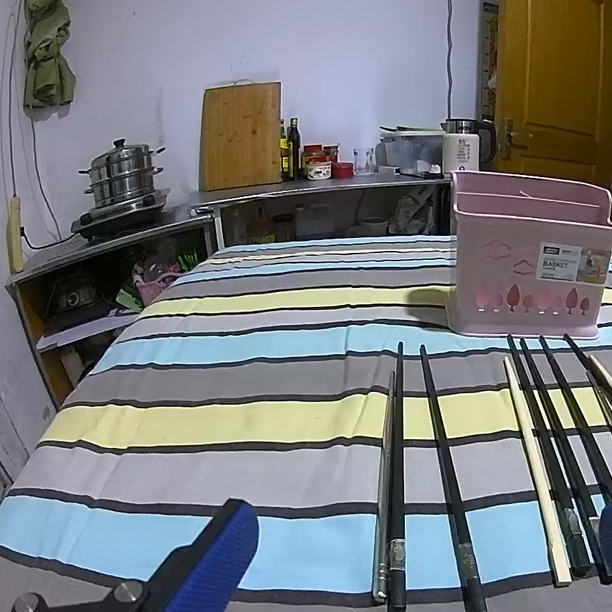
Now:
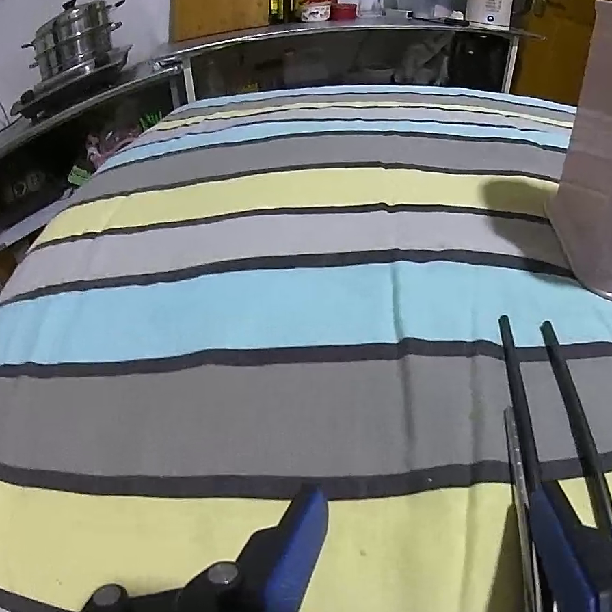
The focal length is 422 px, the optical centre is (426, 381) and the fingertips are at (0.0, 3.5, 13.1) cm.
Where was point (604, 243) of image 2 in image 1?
[460, 306]
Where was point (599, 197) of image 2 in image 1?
[457, 283]
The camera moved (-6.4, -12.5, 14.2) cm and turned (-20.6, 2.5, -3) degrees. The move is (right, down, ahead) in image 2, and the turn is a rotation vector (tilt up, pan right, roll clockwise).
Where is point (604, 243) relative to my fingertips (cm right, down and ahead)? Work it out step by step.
Match in image 1: (460, 306)
Lens distortion: too large to triangulate
Estimated depth ≈ 17.9 cm
Right of the camera ≈ 8.4 cm
Down from the camera ≈ -6.5 cm
From the fingertips = (right, down, depth) - fingertips = (8.4, -6.5, 17.9) - (0.0, 3.5, 13.1) = (8.4, -10.0, 4.8) cm
Between the fingers? no
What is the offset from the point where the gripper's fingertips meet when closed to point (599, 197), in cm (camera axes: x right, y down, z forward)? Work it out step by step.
Match in image 1: (457, 283)
Lens distortion: too large to triangulate
Estimated depth ≈ 17.5 cm
Right of the camera ≈ 8.2 cm
Down from the camera ≈ -8.7 cm
From the fingertips = (right, down, depth) - fingertips = (8.2, -8.7, 17.5) - (0.0, 3.5, 13.1) = (8.2, -12.2, 4.4) cm
Between the fingers? no
